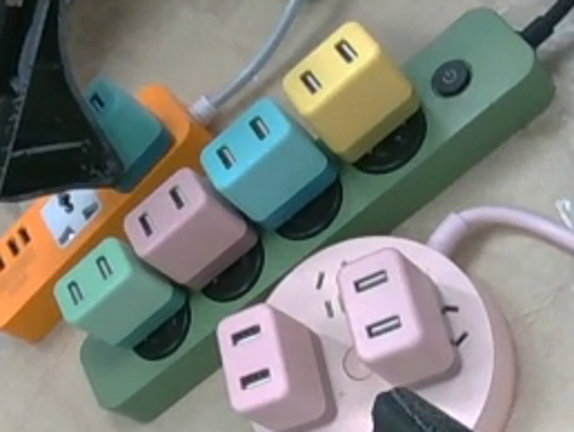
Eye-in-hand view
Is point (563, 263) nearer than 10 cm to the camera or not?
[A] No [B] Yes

A

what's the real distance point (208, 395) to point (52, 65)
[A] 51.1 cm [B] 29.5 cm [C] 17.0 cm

C

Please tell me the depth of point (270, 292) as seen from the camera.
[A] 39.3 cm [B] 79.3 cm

A

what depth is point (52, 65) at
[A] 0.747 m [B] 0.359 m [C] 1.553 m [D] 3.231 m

B

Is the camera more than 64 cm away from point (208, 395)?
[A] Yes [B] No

B

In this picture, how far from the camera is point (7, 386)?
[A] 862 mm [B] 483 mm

B

